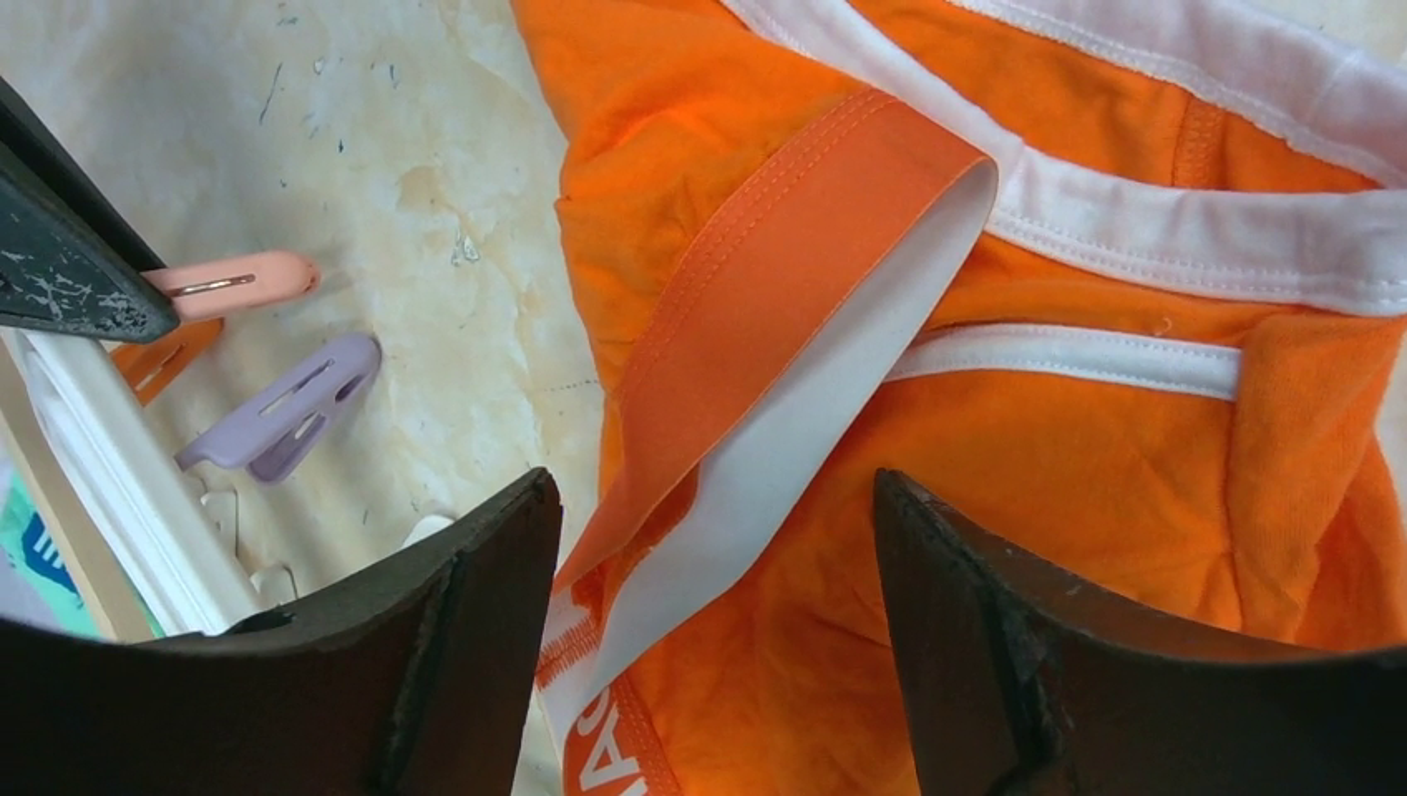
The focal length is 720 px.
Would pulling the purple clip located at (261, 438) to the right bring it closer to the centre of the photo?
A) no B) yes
B) yes
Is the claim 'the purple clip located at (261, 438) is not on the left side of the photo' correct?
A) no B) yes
A) no
